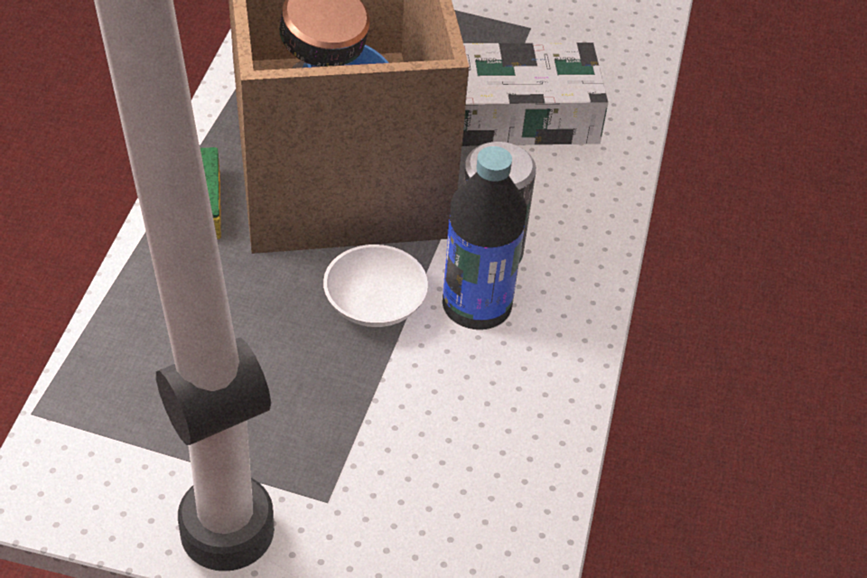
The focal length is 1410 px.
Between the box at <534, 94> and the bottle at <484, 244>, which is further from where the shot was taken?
box

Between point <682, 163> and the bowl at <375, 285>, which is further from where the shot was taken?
point <682, 163>

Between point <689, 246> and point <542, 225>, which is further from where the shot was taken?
point <689, 246>

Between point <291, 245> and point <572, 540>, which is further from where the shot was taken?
point <291, 245>

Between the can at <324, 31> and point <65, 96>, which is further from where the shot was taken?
point <65, 96>

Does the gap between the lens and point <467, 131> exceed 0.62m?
yes

